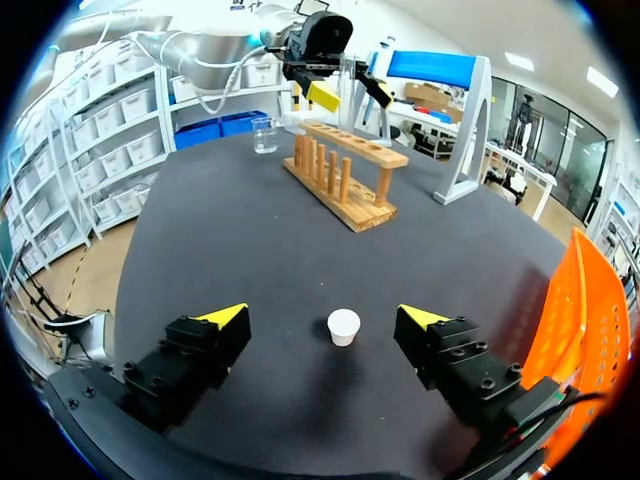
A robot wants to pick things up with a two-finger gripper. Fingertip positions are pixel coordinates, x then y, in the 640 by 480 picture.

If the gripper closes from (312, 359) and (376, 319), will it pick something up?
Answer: Yes

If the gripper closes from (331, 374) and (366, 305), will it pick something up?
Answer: Yes

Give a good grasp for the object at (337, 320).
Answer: [[312, 328], [370, 338]]

